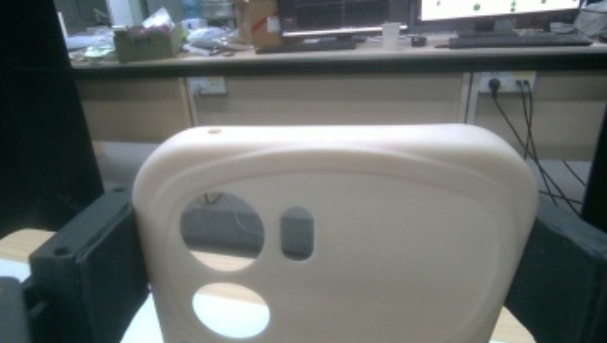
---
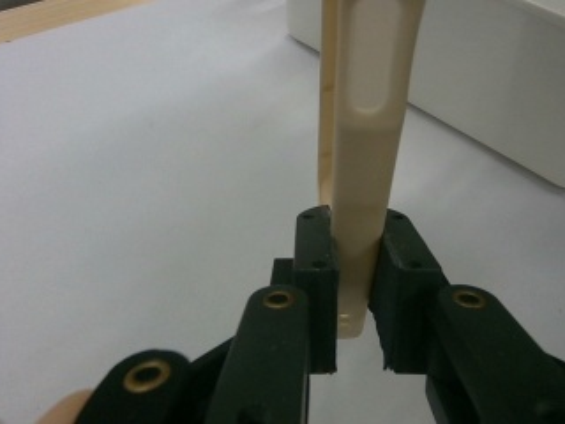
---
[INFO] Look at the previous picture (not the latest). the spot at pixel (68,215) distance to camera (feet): 5
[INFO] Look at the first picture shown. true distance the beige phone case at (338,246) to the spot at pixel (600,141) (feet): 4
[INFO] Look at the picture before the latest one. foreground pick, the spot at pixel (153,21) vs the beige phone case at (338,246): beige phone case at (338,246)
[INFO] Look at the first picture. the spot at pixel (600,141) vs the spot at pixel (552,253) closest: spot at pixel (552,253)
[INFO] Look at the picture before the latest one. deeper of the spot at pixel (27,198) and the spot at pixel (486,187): spot at pixel (27,198)
